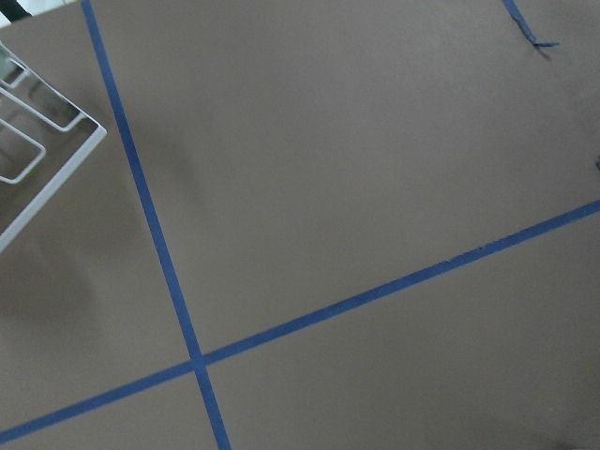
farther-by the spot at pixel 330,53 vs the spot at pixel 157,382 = 6 cm
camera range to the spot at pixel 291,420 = 36 cm
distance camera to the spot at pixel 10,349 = 38 cm
